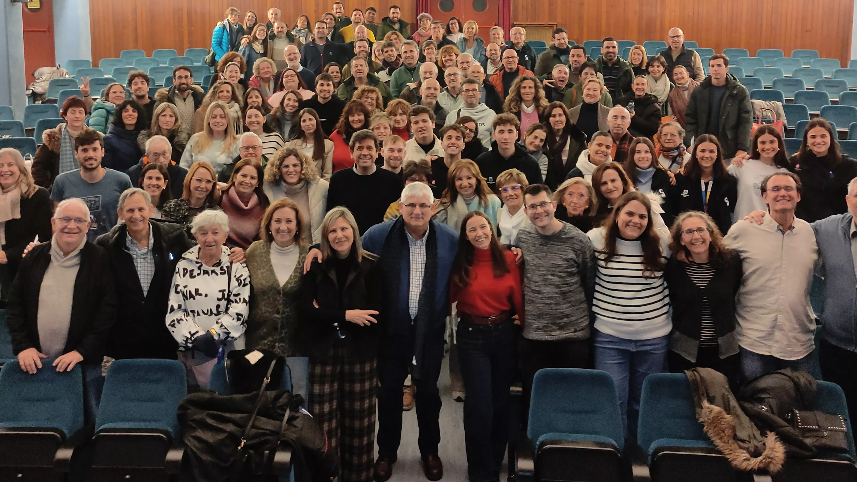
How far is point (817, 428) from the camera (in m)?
4.403
